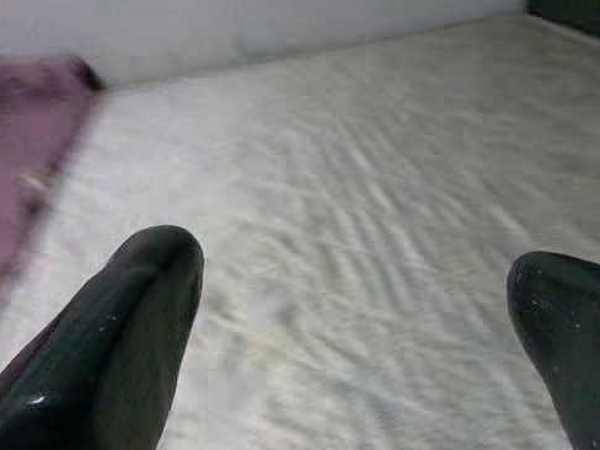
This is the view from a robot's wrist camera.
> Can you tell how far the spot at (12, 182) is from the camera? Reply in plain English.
Roughly 93.2 cm.
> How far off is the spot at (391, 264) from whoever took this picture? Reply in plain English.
Depth: 64.0 cm.
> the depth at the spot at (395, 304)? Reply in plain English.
Depth: 58.5 cm.
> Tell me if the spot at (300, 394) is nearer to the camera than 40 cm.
No.
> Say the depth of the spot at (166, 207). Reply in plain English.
Approximately 84.0 cm.
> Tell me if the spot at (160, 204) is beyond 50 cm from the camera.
Yes.
